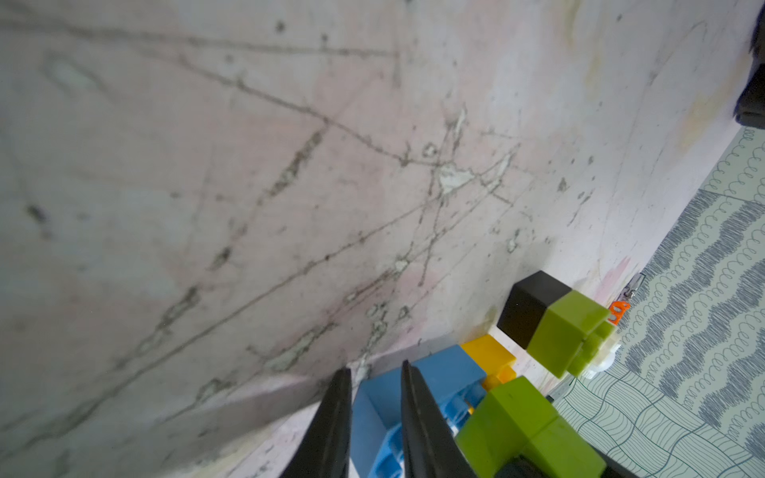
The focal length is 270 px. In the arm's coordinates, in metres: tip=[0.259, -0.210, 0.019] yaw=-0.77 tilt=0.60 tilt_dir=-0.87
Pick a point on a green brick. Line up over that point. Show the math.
Green brick: pixel (575, 314)
Spot straight below the gripper: (365, 367)
Error right in the picture ~ 0.105 m
Error up in the picture ~ -0.010 m, after correcting for the viewing angle (in raw pixels, the point is above the landing spot)
Picture right, in the arm's axes = (cos(yaw), sin(yaw)) = (cos(-0.77), sin(-0.77)) = (0.718, -0.696)
Picture up, in the arm's axes = (-sin(yaw), cos(yaw)) = (0.696, 0.718)
Move = error right * picture right + error up * picture up = 0.105 * (0.718, -0.696) + (-0.010) * (0.696, 0.718) = (0.068, -0.080) m
New position = tip + move = (0.259, -0.210) + (0.068, -0.080) = (0.327, -0.290) m
Distance to move = sqrt(0.068**2 + (-0.080)**2) = 0.105 m
Lined up to begin with (within 0.02 m)? 0.105 >= 0.02, so no
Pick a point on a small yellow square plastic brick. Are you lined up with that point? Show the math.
Small yellow square plastic brick: pixel (487, 352)
Spot straight below the gripper: (365, 367)
Error right in the picture ~ 0.071 m
Error up in the picture ~ -0.034 m, after correcting for the viewing angle (in raw pixels, the point is above the landing spot)
Picture right, in the arm's axes = (cos(yaw), sin(yaw)) = (cos(-0.77), sin(-0.77)) = (0.718, -0.696)
Picture up, in the arm's axes = (-sin(yaw), cos(yaw)) = (0.696, 0.718)
Move = error right * picture right + error up * picture up = 0.071 * (0.718, -0.696) + (-0.034) * (0.696, 0.718) = (0.027, -0.074) m
New position = tip + move = (0.259, -0.210) + (0.027, -0.074) = (0.286, -0.284) m
Distance to move = sqrt(0.027**2 + (-0.074)**2) = 0.079 m
Lined up (within 0.02 m)? 0.079 >= 0.02, so no
